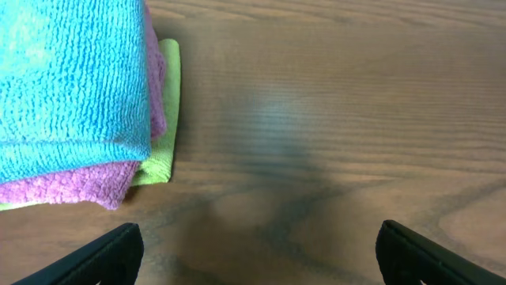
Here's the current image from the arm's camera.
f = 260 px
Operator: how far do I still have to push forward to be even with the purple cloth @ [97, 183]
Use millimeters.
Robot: 45
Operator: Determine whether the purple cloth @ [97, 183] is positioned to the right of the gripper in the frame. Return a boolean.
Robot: False
